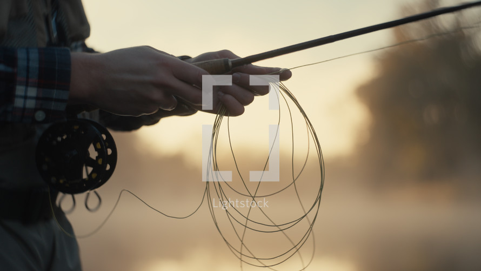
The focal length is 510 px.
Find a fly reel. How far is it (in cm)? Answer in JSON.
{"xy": [75, 156], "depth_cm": 53.9}
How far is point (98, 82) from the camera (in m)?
0.462
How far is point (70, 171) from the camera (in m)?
0.535
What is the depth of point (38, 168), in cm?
53.1
